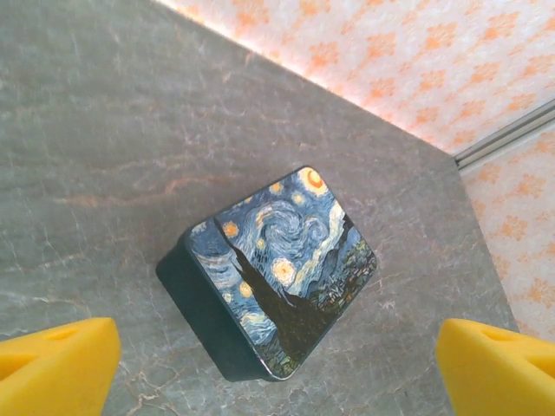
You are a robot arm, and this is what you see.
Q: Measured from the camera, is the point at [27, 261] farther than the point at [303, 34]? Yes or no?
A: no
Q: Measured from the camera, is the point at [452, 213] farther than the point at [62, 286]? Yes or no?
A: yes
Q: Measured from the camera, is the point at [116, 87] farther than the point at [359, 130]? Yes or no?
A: no
